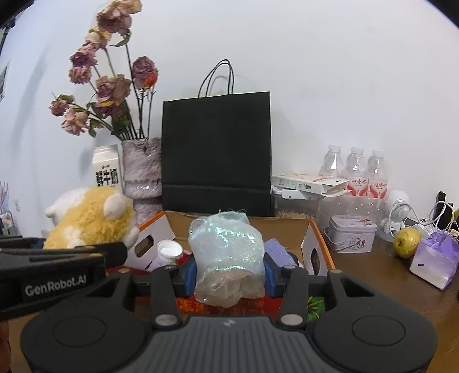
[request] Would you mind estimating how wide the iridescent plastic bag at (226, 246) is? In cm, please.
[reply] 4.0 cm.
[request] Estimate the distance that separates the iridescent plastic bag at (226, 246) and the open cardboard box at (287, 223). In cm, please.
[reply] 31.8 cm.
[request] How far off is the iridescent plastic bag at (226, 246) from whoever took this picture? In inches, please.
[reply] 4.9 in.
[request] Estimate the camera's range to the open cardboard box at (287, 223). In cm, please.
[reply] 41.9 cm.
